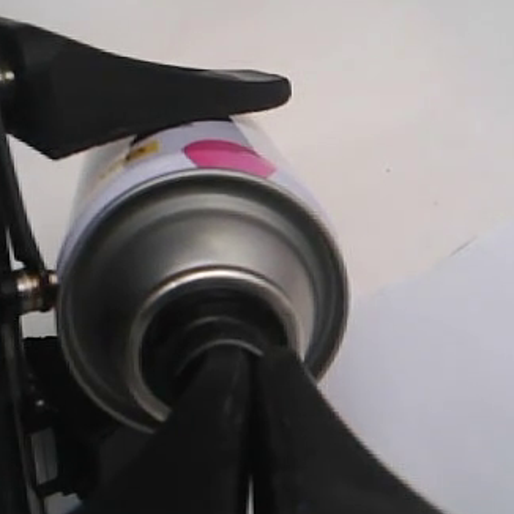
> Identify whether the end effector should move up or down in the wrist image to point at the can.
Up.
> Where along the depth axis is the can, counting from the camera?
Approx. 13.1 cm.
